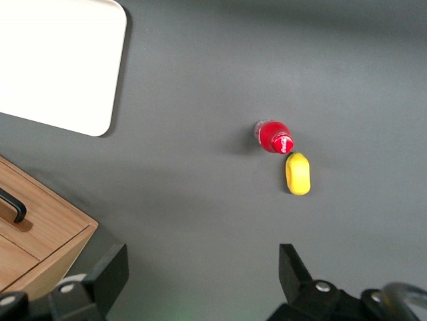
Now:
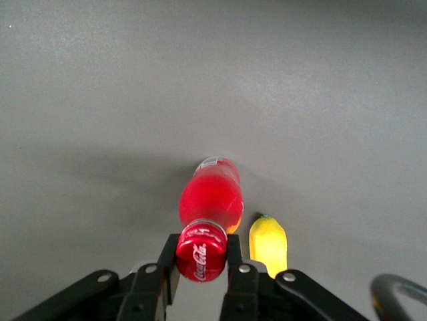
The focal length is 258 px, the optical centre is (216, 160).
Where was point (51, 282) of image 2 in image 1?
[165, 201]
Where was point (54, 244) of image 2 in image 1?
[167, 177]
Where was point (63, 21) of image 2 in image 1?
[175, 44]
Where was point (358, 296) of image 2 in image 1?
[352, 201]
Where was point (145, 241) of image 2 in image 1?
[223, 172]
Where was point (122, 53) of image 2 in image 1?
[209, 61]
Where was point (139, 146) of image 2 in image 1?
[220, 115]
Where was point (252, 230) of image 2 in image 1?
[288, 160]
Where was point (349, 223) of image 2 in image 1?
[345, 156]
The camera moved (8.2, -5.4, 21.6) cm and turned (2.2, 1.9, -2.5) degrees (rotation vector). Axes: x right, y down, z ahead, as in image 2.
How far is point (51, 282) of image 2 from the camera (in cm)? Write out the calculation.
In image 1: (165, 201)
Lens distortion: small
With the camera's turn undone = (165, 201) rotated by (-2.2, -1.9, 2.5) degrees = (154, 209)
Shift in x = 154 - 51 = 103 px
Pixels from centre = 154 - 216 = -62 px
Depth = (focal length × move right - pixels from centre × move ahead) / shift = (258 × 8.2 - (-62) × 21.6) / 103 = (2115.6 - (-1339.2)) / 103 = 3454.8 / 103 = 33.5 cm
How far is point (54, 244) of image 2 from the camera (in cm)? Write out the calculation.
In image 1: (167, 177)
Lens distortion: small
With the camera's turn undone = (167, 177) rotated by (-2.2, -1.9, 2.5) degrees = (157, 185)
Shift in x = 157 - 54 = 103 px
Pixels from centre = 157 - 216 = -59 px
Depth = (focal length × move right - pixels from centre × move ahead) / shift = (258 × 8.2 - (-59) × 21.6) / 103 = (2115.6 - (-1274.4)) / 103 = 3390 / 103 = 32.9 cm
